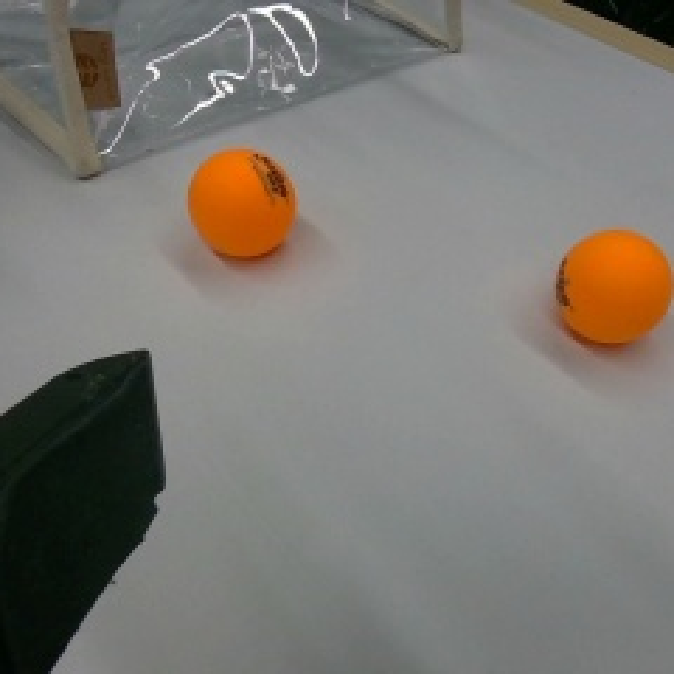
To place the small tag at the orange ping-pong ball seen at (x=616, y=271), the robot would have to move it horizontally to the right in the image.
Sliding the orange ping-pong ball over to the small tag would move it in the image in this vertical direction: up.
